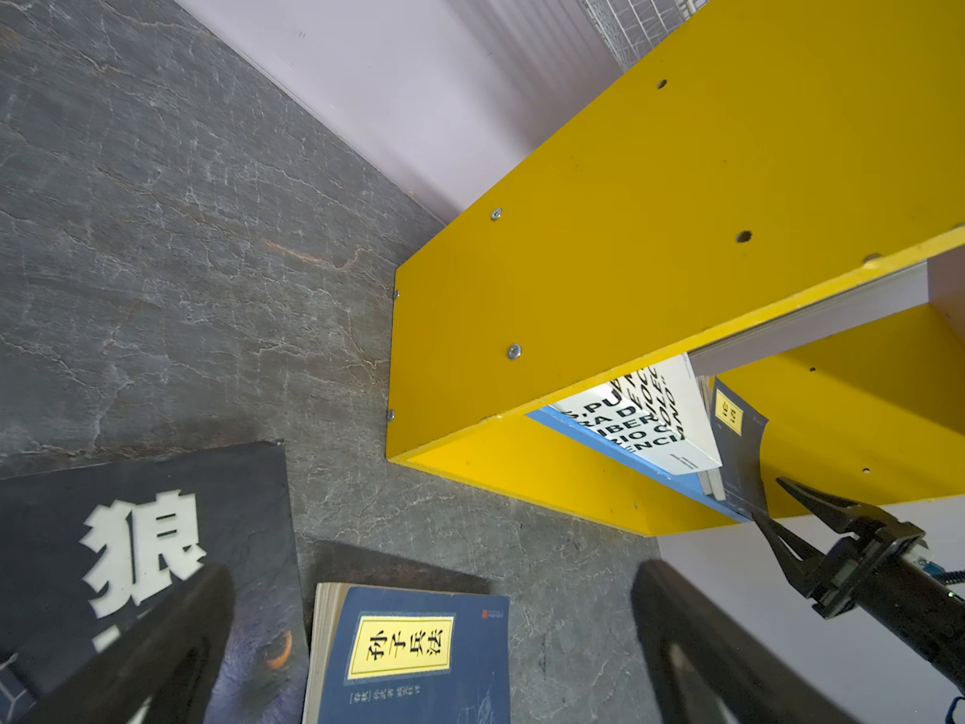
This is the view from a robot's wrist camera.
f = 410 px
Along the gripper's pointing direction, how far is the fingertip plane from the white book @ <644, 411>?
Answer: ~163 mm
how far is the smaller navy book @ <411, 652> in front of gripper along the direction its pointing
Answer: ~95 mm
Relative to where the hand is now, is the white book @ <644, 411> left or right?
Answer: right
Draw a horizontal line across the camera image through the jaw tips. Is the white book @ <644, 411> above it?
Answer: yes
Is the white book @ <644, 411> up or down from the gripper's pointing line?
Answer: down
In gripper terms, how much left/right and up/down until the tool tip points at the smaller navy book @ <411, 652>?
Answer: 6 mm left / 192 mm down
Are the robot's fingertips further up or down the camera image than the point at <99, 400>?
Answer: down
